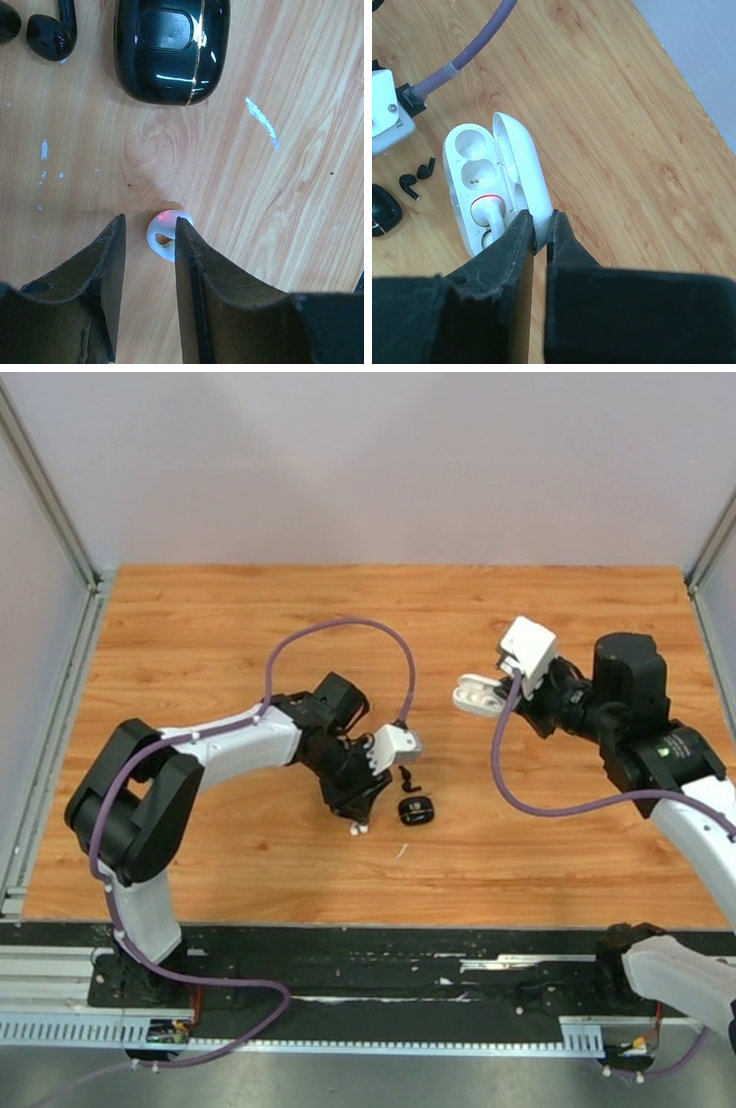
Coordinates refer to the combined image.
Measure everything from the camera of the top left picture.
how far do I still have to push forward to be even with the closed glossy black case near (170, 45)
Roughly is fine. 0.04 m
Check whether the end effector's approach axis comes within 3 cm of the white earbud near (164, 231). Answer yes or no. yes
